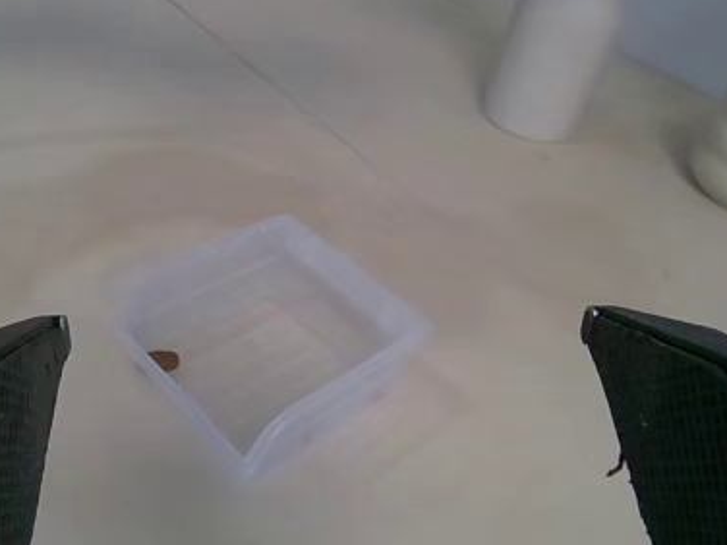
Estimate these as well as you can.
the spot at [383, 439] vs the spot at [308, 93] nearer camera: the spot at [383, 439]
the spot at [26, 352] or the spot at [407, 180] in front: the spot at [26, 352]
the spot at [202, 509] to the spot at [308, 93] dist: 0.37 metres
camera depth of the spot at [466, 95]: 0.64 metres
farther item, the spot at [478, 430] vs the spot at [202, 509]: the spot at [478, 430]
